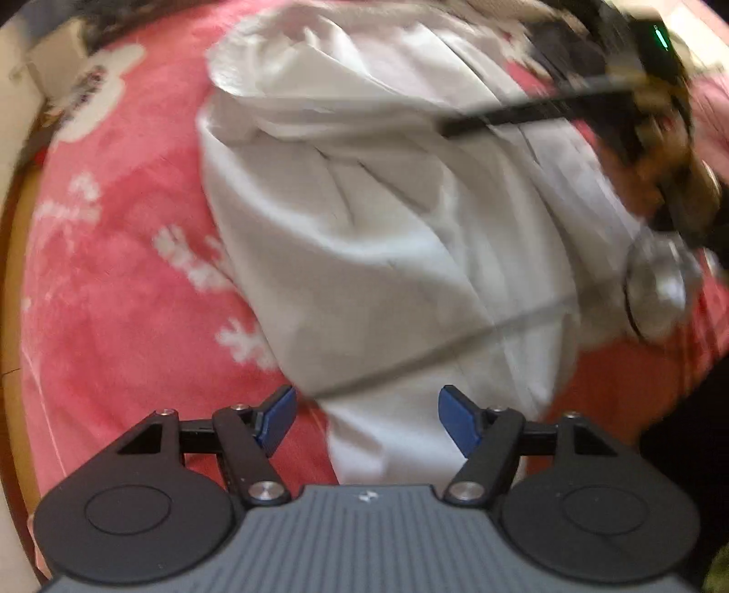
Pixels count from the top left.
1. Of the white garment @ [364, 219] and the spot at pixel [539, 539], which one is farther from the camera?
The white garment @ [364, 219]
2. Estimate the camera's range to the spot at pixel [361, 50]. I need it in m.
Approx. 0.293 meters
3. In terms of distance from the camera, does the pink blanket @ [119, 292] exceed the spot at pixel [325, 29]?
No
4. Compute the depth of the spot at pixel [421, 185] in camera coordinates. I need it in m.
Approx. 0.224 meters
